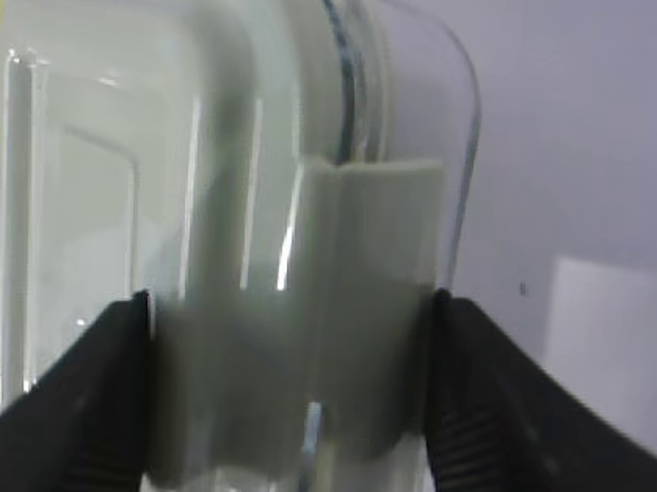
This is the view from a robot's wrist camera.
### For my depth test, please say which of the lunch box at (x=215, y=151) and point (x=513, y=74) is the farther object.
point (x=513, y=74)

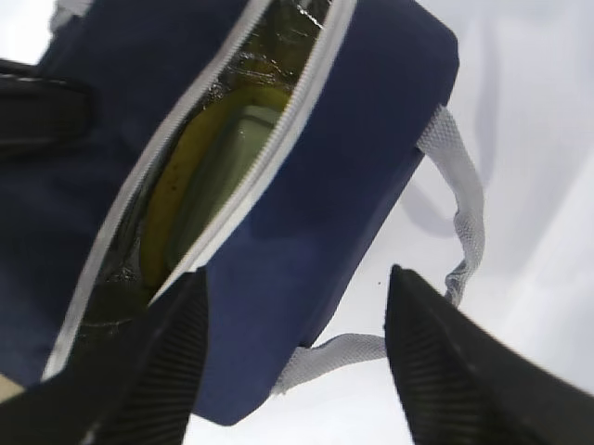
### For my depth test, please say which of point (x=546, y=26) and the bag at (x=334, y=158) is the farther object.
point (x=546, y=26)

